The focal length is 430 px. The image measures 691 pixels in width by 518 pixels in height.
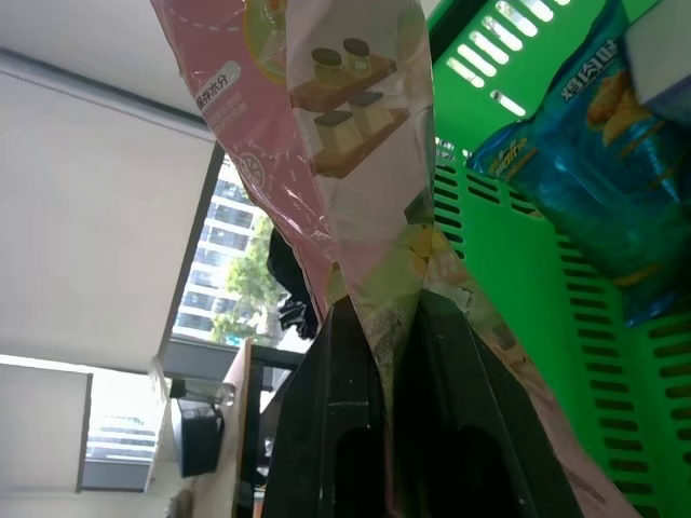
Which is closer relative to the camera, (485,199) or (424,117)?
(424,117)

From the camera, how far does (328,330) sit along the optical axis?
2.78 inches

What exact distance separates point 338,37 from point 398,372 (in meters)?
0.070

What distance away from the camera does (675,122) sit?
21.9cm

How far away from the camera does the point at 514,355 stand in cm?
10.2

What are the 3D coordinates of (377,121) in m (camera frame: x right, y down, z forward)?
(0.007, -0.029, 0.087)

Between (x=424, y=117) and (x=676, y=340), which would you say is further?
(x=676, y=340)

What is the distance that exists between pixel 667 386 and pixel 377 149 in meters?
0.263

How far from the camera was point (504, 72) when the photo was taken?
298mm

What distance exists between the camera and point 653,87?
0.695 feet

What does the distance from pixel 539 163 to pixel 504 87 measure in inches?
2.67

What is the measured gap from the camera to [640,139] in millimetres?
228

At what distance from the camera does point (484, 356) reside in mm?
68

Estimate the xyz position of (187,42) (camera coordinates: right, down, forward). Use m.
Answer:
(-0.046, -0.063, 0.122)

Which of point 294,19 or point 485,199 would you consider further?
point 485,199

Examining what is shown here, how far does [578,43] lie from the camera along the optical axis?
0.875ft

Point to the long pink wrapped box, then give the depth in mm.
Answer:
(314, 130), 87 mm

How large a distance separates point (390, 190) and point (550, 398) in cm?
5.9
